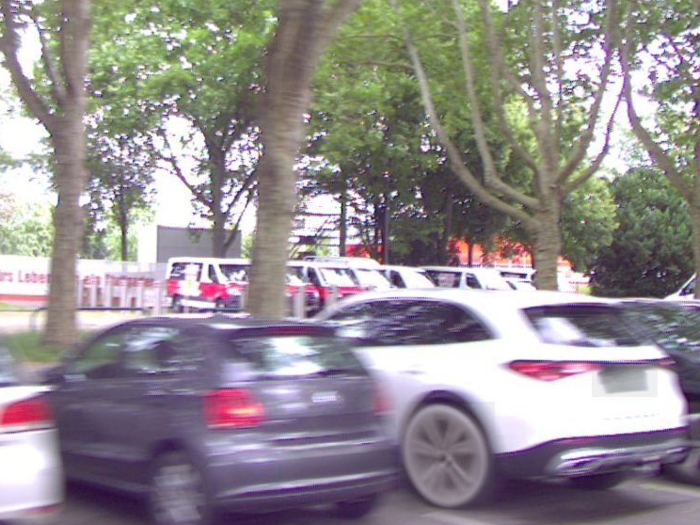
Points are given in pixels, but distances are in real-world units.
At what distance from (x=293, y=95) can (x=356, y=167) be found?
37.2 m

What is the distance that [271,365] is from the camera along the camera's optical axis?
5789mm

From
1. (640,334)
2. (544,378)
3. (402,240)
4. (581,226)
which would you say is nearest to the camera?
(544,378)

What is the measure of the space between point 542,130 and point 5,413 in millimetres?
23251

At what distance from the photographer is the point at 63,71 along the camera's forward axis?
17.6 meters

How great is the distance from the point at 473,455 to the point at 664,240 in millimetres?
57344

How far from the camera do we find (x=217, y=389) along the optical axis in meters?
5.41

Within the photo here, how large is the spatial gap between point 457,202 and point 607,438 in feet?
154

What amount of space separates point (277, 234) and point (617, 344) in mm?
5749

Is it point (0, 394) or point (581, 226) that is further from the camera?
point (581, 226)

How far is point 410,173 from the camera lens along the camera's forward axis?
5040 cm

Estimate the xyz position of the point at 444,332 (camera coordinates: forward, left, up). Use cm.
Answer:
(748, -71, -53)

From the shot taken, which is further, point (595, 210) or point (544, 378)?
point (595, 210)

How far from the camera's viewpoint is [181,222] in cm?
5574

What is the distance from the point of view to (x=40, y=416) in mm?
5155

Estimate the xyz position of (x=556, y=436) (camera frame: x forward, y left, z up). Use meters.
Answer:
(6.77, -1.40, -1.16)

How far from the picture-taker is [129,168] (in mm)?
44466

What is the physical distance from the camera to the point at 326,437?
5.81 metres

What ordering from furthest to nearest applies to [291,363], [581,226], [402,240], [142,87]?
[581,226], [402,240], [142,87], [291,363]

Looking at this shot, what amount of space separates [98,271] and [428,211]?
1839cm

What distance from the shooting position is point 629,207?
61.6 meters

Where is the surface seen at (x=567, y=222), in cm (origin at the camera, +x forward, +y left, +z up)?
(5673, -1232, 220)

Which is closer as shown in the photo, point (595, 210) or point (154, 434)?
point (154, 434)
